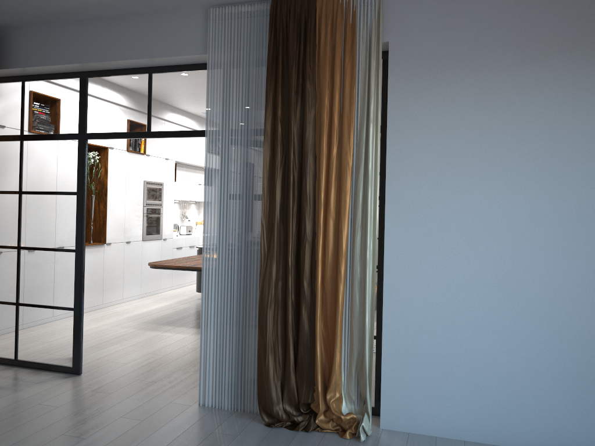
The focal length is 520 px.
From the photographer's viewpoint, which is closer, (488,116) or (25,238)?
(488,116)

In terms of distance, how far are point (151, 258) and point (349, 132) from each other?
6156mm

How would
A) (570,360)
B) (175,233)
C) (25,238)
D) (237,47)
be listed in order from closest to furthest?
(570,360), (237,47), (25,238), (175,233)

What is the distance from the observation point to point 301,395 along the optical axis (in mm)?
3576

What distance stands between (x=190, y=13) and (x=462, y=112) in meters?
2.23

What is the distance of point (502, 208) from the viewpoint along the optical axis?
337 cm

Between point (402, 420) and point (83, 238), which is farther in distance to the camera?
point (83, 238)

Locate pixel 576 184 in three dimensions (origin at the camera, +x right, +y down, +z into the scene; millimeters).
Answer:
(1757, -159, 3249)

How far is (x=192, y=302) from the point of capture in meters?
8.29

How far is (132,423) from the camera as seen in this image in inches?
141

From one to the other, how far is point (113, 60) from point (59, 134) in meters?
0.93

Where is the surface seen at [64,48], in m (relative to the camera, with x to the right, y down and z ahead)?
(-1.99, -1.38, 4.40)

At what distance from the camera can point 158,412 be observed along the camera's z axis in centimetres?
377

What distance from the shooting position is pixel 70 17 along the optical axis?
4.31m

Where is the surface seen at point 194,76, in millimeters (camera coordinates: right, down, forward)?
(-852, -1107, 4282)

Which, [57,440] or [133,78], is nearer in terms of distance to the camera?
[57,440]

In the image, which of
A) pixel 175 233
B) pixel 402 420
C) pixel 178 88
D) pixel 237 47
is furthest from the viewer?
pixel 175 233

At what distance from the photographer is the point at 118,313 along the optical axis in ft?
23.9

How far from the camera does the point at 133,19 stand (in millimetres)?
4200

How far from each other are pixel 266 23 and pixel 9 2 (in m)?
2.04

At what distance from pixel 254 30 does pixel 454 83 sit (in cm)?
151

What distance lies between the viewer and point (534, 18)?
3330mm

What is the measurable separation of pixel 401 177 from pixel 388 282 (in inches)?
29.0
